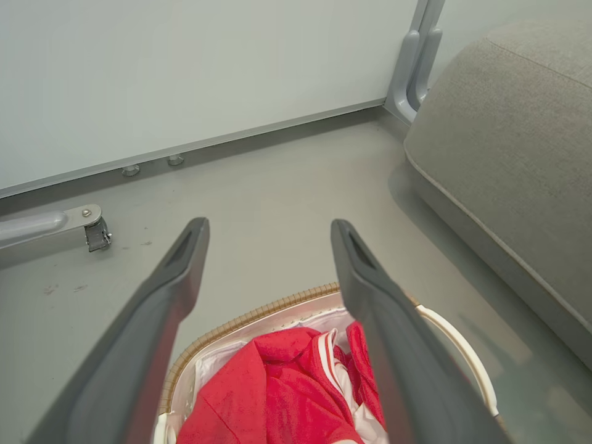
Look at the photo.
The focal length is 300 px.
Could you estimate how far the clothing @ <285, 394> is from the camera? 11.9 in
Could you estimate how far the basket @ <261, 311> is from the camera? 13.0 in
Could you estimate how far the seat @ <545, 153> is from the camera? 14.9 in
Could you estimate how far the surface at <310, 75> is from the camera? 24.9 in
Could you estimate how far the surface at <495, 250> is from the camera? 19.1 in
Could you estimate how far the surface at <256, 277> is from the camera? 20.5 in
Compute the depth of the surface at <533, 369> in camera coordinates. 18.5 in
